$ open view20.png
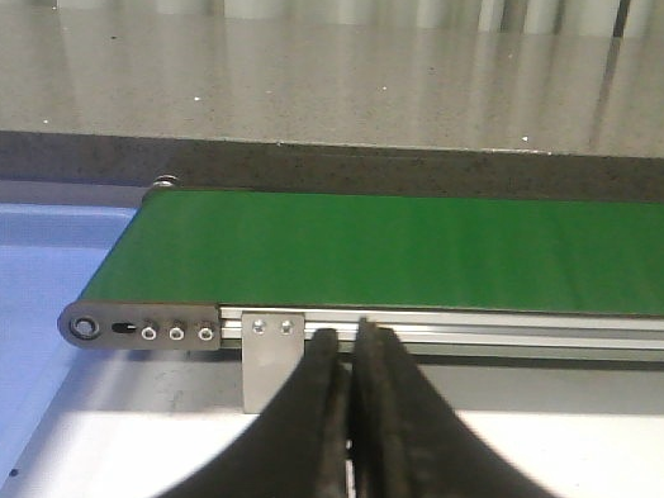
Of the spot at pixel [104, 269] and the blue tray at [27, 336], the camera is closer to the spot at pixel [104, 269].
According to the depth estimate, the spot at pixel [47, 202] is 52.5 centimetres from the camera.
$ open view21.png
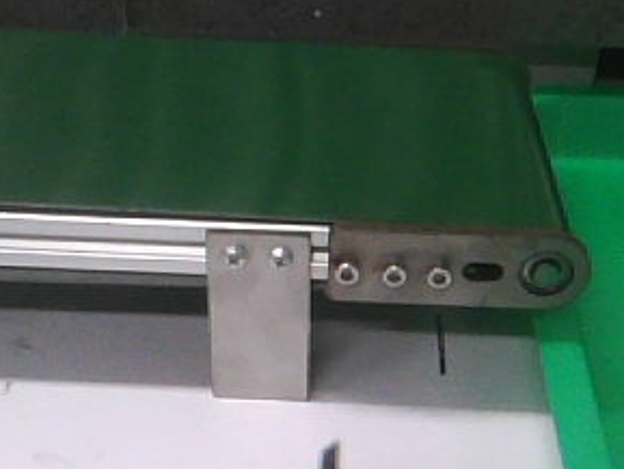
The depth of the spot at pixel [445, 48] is 45.5 centimetres.
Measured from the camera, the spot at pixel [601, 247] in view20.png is 39.9 centimetres away.
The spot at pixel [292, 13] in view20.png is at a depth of 107.8 centimetres.
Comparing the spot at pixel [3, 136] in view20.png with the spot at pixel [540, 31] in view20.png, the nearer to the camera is the spot at pixel [3, 136] in view20.png.
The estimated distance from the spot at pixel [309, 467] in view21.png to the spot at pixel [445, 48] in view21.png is 20.1 centimetres.
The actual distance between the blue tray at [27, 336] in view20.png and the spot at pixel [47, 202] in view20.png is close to 14.9 centimetres.
